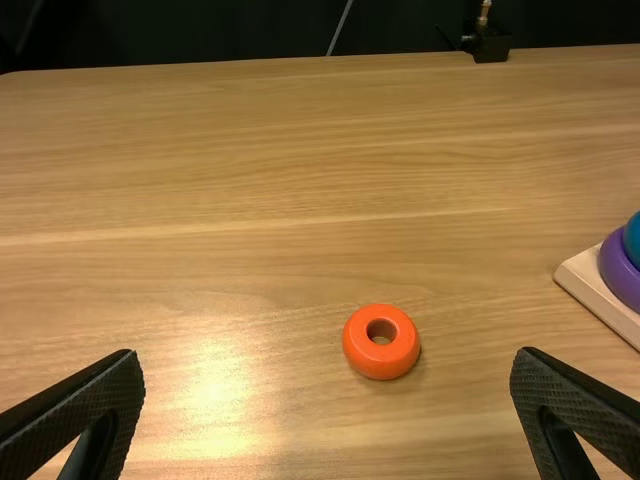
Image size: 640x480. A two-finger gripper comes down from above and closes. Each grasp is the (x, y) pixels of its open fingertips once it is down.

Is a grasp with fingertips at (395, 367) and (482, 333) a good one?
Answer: No

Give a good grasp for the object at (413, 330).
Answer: [[323, 338], [437, 360]]

